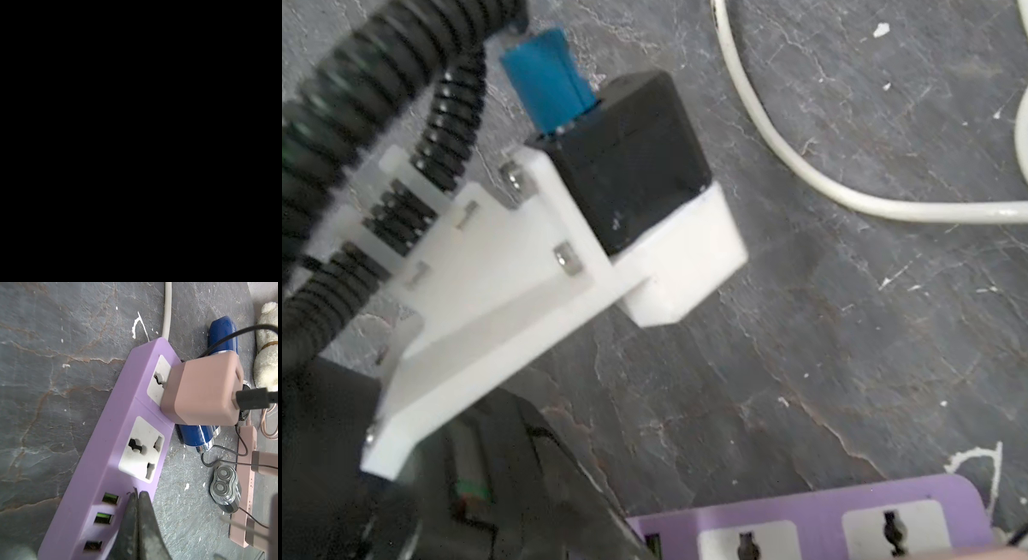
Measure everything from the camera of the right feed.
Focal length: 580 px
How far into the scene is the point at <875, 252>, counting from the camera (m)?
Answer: 0.252 metres
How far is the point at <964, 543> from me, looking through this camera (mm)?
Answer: 186 millimetres
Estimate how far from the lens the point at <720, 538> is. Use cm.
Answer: 18.5 centimetres
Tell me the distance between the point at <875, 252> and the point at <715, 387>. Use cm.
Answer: 9.2 centimetres
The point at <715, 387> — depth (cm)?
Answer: 23.4 centimetres
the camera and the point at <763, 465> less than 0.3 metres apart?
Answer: Yes
